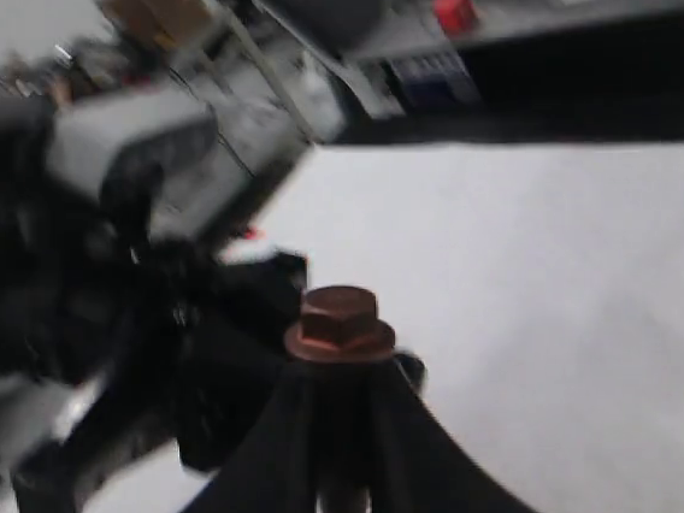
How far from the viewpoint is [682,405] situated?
275mm

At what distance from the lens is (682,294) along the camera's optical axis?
30.4cm

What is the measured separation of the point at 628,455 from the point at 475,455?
0.069 m

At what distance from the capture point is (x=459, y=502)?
0.074m

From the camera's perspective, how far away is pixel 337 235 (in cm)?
43.4

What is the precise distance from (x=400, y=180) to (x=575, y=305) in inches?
6.52

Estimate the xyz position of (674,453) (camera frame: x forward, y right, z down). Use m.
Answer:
(0.265, 0.147, 0.087)

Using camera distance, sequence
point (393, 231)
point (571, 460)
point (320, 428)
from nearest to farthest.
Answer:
point (320, 428) → point (571, 460) → point (393, 231)

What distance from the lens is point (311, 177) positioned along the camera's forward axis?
48.7 centimetres

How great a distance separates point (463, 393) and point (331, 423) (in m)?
0.231

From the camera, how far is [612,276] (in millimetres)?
326

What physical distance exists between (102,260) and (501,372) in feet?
0.697

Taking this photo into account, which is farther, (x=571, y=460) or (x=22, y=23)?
(x=22, y=23)

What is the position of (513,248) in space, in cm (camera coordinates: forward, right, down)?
(36.3, 10.5, -0.5)

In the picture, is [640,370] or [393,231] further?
[393,231]

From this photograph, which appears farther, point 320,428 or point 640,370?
point 640,370

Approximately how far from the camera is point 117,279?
0.209 meters

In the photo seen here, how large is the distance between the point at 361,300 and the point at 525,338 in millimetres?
243

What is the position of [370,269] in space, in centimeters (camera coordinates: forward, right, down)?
(40.1, 1.9, 0.9)

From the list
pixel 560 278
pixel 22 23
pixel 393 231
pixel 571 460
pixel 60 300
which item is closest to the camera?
pixel 60 300

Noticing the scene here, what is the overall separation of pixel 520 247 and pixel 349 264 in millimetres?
116

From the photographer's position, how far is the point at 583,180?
373 mm

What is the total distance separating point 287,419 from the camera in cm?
9.8
